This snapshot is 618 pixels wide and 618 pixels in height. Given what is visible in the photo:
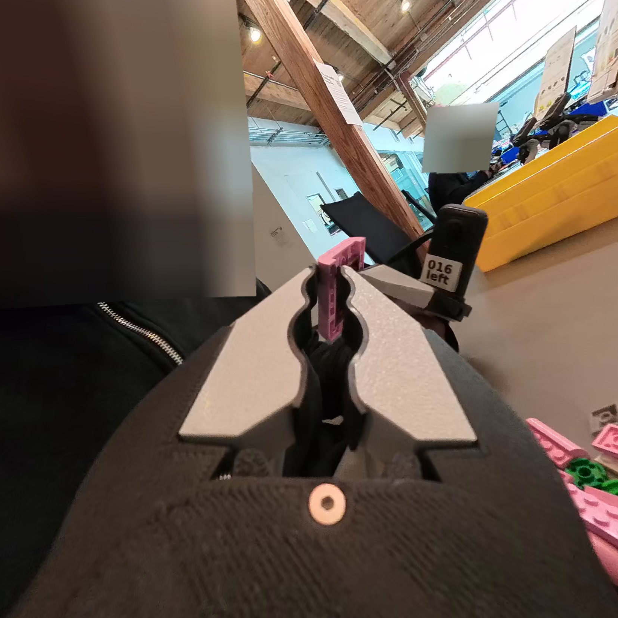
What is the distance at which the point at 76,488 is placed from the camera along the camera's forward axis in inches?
7.39

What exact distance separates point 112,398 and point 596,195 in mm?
551

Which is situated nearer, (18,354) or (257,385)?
(257,385)

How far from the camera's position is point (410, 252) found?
1.146 metres

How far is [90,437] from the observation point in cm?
20.2

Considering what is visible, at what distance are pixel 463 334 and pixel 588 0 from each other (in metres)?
6.758

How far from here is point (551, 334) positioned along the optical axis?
24.3 centimetres

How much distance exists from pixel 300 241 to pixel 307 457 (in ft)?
13.720

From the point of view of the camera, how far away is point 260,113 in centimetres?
468.0

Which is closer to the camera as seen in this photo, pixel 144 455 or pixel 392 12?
pixel 144 455

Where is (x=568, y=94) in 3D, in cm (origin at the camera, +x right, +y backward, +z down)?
(80.1, -84.2, -66.0)

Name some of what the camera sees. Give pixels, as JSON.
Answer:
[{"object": "pink plate", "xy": [331, 294]}]

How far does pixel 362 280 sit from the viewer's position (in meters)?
0.117

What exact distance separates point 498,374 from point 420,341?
204 millimetres

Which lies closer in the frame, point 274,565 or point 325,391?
point 274,565

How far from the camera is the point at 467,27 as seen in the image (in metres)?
4.526

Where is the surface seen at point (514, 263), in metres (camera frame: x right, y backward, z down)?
(0.310, -0.428, -0.069)

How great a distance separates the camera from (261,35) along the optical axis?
3.247m
